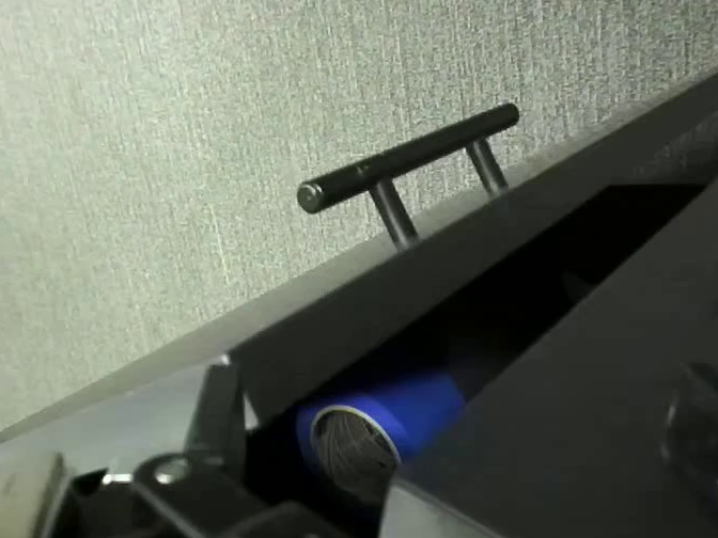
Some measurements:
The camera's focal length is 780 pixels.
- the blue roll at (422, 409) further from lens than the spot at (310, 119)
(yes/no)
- no
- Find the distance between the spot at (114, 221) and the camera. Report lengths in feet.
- It's roughly 5.2 feet from the lens.
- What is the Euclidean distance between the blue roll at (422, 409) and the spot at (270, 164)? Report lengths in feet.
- It comes to 2.7 feet.
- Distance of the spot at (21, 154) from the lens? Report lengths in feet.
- Roughly 5.7 feet.
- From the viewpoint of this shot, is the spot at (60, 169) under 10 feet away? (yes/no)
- yes
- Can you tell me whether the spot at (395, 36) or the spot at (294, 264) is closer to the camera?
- That's the spot at (395, 36).
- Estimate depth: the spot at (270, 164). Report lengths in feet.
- 4.2 feet, roughly.
